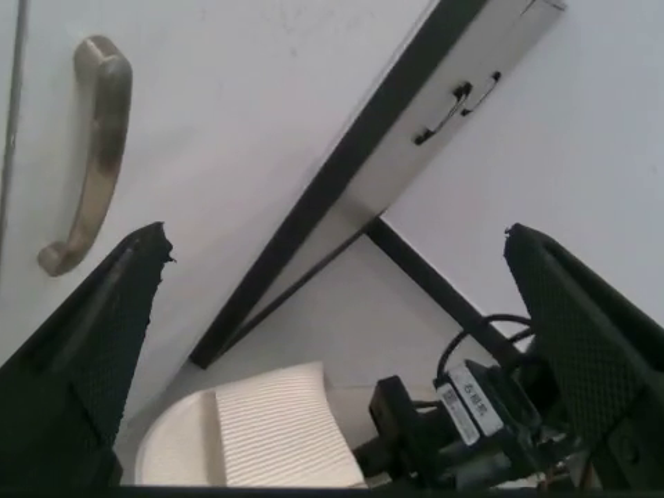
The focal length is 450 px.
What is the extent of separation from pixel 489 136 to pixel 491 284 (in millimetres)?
411

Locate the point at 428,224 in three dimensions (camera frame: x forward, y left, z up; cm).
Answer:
(129.2, -26.7, 6.8)

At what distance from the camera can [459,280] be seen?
1.322m

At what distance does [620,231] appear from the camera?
1.090 meters

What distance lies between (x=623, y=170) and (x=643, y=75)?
199mm

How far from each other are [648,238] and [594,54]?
43.3cm

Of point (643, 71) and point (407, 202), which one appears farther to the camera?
point (407, 202)

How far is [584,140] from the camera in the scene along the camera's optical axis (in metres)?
1.043

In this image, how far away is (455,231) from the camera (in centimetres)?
126.6

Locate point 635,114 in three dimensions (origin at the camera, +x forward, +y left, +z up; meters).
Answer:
(0.983, -0.636, 0.283)

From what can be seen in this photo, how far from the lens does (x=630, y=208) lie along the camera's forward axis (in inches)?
41.74

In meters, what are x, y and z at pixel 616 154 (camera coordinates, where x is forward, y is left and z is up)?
(1.029, -0.624, 0.209)

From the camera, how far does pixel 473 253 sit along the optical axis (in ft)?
4.163

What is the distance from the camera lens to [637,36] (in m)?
0.928

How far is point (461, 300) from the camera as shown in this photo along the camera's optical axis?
4.455 ft

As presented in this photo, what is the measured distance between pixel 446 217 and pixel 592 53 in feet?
1.616

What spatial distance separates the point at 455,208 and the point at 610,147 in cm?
37.0

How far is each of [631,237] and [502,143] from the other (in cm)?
36.6

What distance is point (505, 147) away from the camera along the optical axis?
112.1cm
